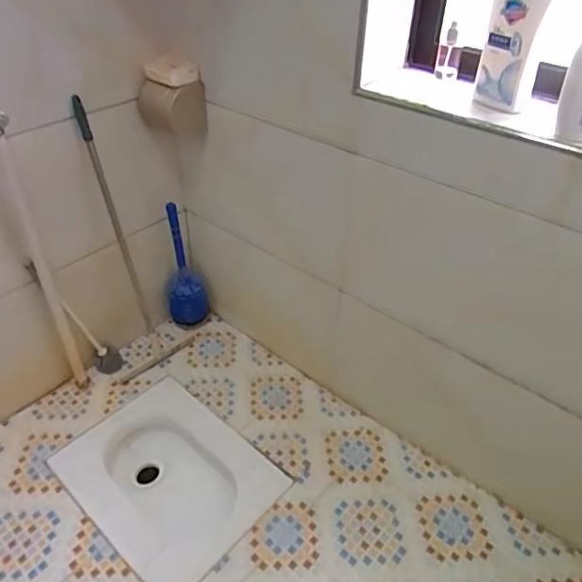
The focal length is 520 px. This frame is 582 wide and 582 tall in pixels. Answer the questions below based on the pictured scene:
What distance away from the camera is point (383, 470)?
57.19 inches

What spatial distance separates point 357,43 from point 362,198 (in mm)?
339

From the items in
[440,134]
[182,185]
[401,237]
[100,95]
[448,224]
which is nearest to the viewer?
[440,134]

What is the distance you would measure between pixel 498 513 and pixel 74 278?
1362mm

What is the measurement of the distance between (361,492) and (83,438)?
80.3cm

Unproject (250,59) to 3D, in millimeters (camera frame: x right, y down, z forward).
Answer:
(-98, -557, 1242)

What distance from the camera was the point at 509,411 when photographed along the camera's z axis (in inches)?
63.57

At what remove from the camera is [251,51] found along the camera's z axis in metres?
1.224

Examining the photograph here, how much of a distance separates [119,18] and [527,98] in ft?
3.175

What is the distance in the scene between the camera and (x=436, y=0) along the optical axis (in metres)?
0.998

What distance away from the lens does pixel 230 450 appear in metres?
1.511

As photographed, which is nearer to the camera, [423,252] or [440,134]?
[440,134]

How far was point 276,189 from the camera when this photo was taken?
1.404 metres

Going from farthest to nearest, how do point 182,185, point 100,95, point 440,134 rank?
point 182,185, point 100,95, point 440,134

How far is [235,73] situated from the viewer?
128.8 cm

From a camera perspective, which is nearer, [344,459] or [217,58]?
[217,58]

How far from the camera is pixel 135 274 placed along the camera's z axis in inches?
61.54

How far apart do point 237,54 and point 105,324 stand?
91.3 cm

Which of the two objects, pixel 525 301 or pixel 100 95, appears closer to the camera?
pixel 525 301

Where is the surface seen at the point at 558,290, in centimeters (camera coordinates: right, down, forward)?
(54.7, -0.2, 108.7)

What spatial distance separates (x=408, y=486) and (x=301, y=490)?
284 millimetres

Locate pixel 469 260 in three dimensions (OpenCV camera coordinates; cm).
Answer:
(39.9, -6.9, 117.8)

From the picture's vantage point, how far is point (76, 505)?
135.4cm
